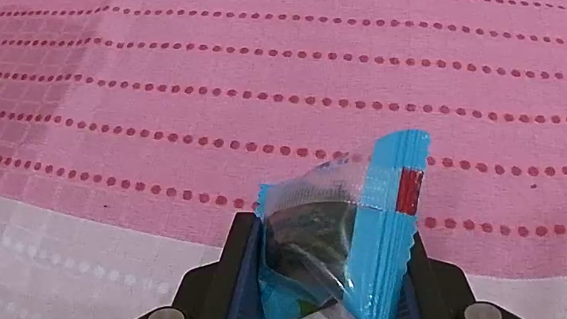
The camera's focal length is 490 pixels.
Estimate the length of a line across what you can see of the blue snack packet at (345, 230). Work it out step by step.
Real size ≈ 3.5 cm
Endpoints: (262, 233), (414, 229)
Size in the image = sqrt((414 - 262)^2 + (233 - 229)^2) = 152 px
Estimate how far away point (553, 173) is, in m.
0.134
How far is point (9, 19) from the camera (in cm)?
20.2
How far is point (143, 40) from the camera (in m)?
0.182
